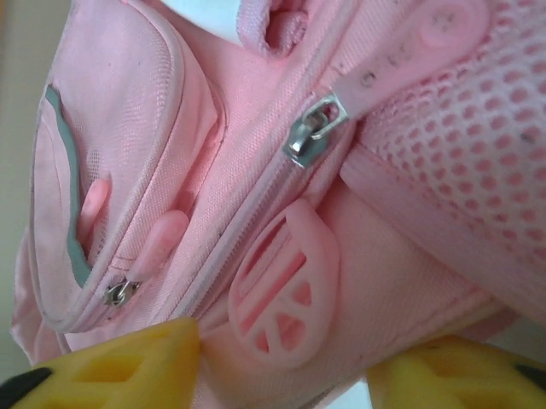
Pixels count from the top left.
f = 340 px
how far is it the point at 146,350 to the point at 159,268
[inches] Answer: Just about 1.8 inches.
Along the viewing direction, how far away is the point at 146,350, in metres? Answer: The point at 146,350 sits about 0.071 metres away.
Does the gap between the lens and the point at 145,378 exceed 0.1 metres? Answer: no
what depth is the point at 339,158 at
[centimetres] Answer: Somewhere near 7.4 centimetres.
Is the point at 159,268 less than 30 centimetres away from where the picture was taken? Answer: yes
